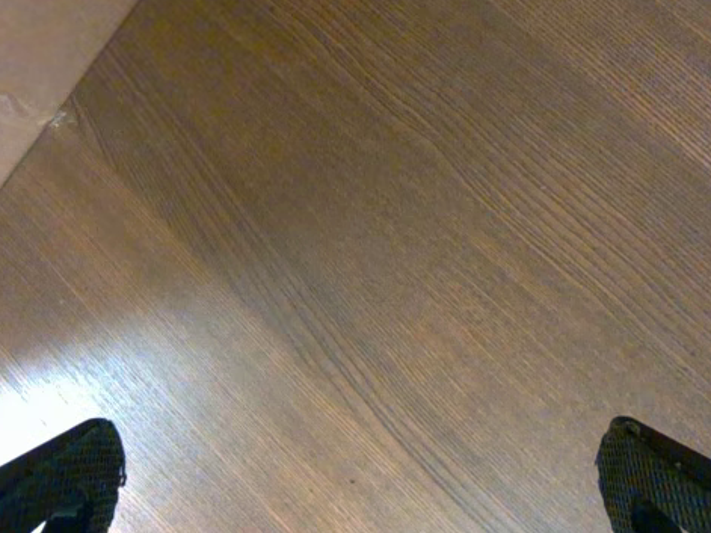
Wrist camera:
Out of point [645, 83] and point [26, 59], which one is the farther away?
Point [26, 59].

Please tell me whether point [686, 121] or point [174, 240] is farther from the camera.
Point [174, 240].

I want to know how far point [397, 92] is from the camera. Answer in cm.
35 cm.

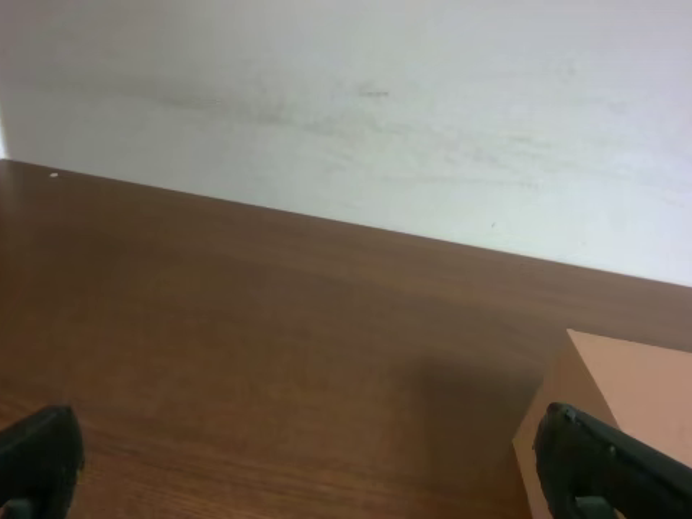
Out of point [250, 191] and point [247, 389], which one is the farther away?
Point [250, 191].

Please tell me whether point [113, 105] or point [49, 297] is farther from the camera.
Point [113, 105].

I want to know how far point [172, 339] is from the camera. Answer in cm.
38 cm.

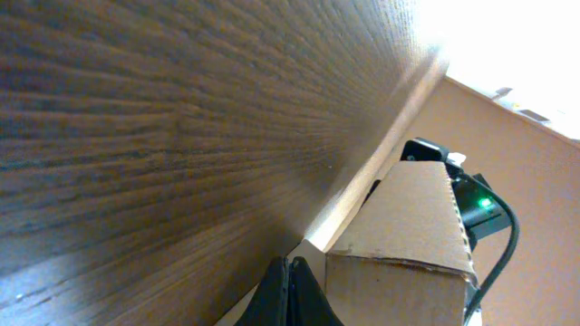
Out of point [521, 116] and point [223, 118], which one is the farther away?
Point [521, 116].

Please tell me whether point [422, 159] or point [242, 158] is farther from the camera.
Point [422, 159].

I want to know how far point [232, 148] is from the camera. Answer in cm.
8 cm.

